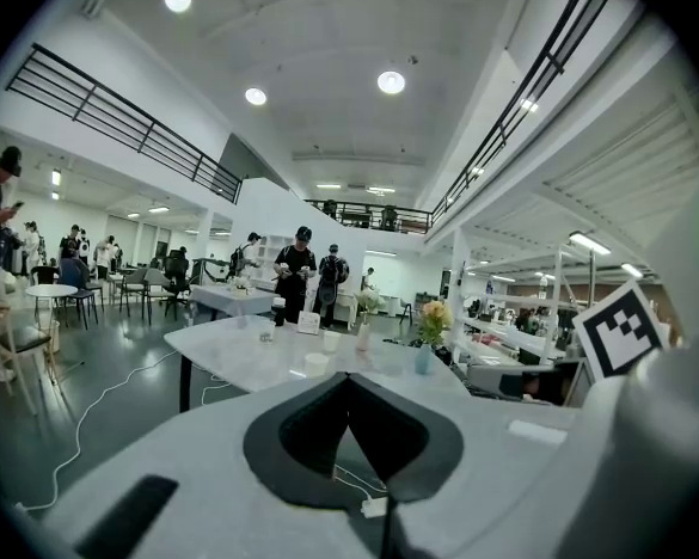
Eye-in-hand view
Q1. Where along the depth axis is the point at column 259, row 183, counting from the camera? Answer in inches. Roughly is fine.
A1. 178

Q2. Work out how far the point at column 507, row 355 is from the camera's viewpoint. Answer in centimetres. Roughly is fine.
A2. 215

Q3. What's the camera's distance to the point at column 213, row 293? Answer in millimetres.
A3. 1512

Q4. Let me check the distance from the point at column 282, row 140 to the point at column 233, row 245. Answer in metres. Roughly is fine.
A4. 4.39

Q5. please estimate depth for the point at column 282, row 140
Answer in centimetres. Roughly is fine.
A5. 548

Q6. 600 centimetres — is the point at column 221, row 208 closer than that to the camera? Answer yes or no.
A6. Yes

